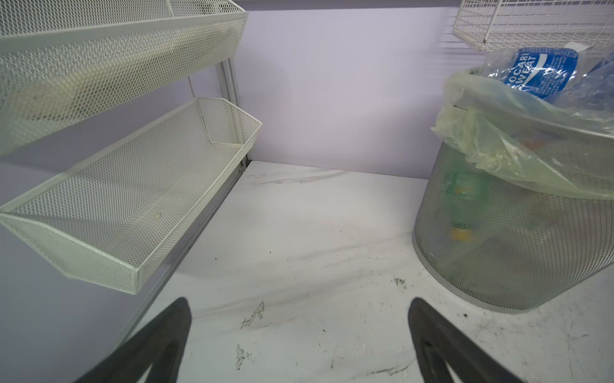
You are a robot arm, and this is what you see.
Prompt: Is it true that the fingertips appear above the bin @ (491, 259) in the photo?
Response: No

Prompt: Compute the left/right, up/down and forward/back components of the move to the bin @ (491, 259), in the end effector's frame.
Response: 0.261m to the right, 0.124m down, 0.157m forward

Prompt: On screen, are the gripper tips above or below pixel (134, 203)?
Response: Below

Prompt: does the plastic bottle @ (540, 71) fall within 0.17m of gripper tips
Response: No

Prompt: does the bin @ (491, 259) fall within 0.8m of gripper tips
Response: Yes

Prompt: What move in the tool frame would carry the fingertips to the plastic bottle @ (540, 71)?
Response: 0.248m to the right, 0.089m up, 0.183m forward

